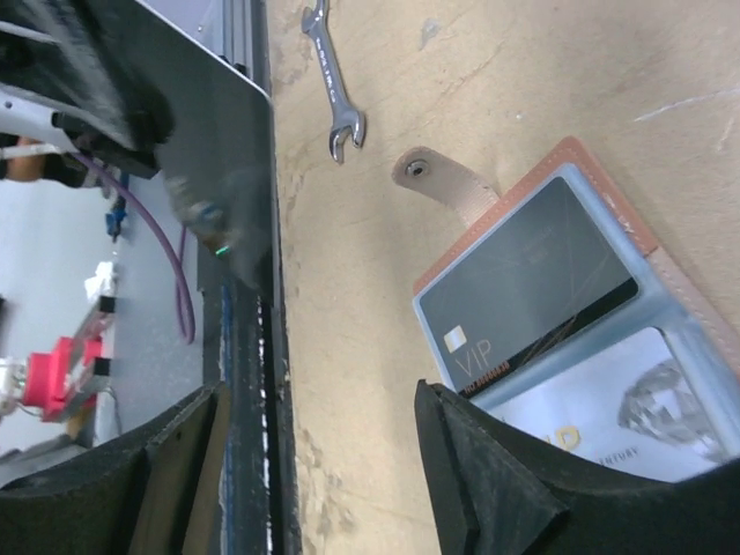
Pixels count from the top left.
- closer to viewer the grey credit card at (539, 278) vs the light grey VIP card at (618, 411): The light grey VIP card
- the grey credit card at (539, 278) longest dimension: 3.3 inches
- d(the light grey VIP card at (618, 411), the grey credit card at (539, 278)): 2.2 inches
